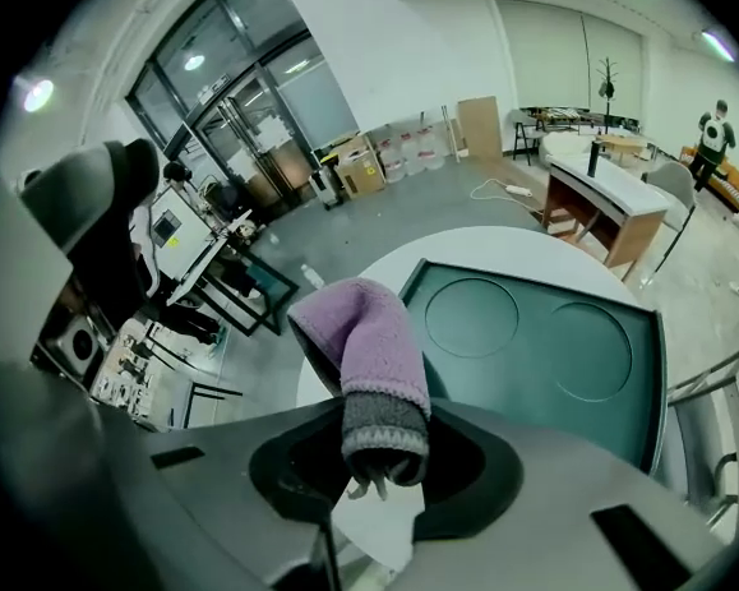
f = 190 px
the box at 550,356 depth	0.10 metres
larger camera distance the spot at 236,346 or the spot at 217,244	The spot at 236,346
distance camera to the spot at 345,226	2.03 metres
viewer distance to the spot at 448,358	0.14 metres
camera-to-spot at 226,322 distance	2.05 metres
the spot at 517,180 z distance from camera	1.53 metres
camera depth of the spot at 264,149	2.65 metres
